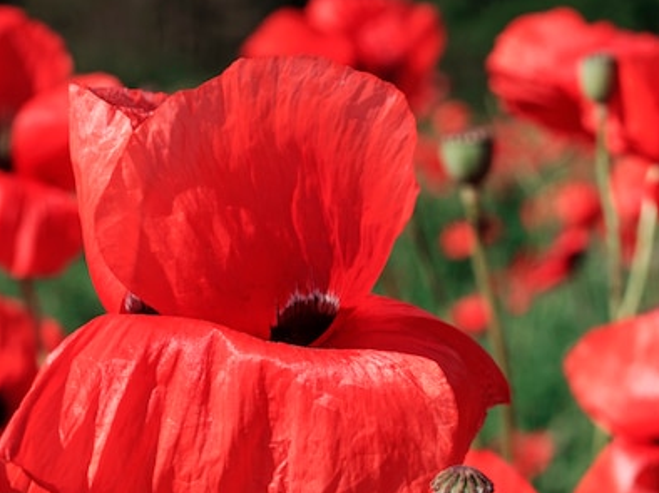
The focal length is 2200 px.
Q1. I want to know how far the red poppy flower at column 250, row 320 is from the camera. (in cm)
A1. Approx. 37 cm.

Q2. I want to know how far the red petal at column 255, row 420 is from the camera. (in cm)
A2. Approx. 34 cm.

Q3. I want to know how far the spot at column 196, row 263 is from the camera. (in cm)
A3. Approx. 36 cm.

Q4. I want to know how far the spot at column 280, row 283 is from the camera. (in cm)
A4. Approx. 37 cm.

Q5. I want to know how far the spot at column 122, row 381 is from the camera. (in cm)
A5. Approx. 34 cm.

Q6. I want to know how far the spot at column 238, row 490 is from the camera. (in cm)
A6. Approx. 34 cm.

